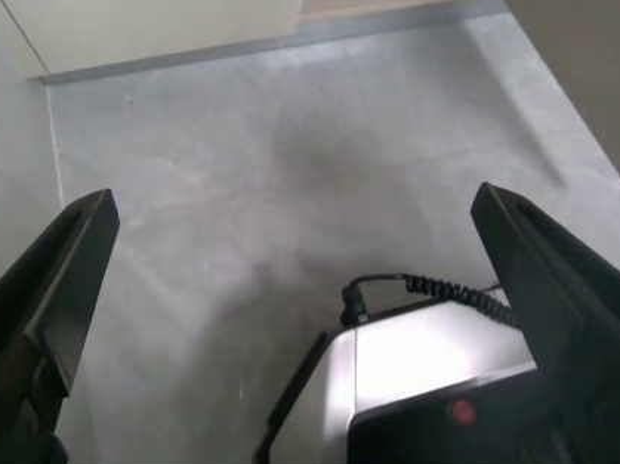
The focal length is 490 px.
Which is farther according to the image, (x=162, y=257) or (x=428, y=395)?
(x=162, y=257)

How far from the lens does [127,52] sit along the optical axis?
0.728 meters

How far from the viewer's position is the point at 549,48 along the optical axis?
2.687ft

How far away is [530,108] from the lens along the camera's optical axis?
970mm

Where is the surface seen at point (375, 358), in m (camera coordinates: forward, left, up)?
(0.546, -0.070, -0.140)

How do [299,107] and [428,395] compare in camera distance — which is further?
[299,107]

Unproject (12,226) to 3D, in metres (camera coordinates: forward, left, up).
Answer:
(0.543, 0.356, 0.006)

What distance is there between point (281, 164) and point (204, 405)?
420 mm

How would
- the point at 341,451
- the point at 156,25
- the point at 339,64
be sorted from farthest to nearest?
the point at 339,64, the point at 156,25, the point at 341,451

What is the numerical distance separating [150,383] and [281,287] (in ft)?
0.841

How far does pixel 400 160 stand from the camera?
2.929 feet

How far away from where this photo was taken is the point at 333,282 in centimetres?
81.6

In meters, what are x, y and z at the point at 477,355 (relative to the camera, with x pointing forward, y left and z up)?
(0.564, -0.186, -0.139)

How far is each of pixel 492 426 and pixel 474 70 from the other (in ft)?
2.257

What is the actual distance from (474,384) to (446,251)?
346 millimetres

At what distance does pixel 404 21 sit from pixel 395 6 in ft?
0.302

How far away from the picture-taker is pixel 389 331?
1.824ft

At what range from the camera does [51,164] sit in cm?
74.4

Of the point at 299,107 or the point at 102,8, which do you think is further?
the point at 299,107

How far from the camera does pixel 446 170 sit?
0.904 meters

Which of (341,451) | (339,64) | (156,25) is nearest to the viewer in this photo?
(341,451)

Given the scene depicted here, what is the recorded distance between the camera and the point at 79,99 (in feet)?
2.658

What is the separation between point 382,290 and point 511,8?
1.901 feet
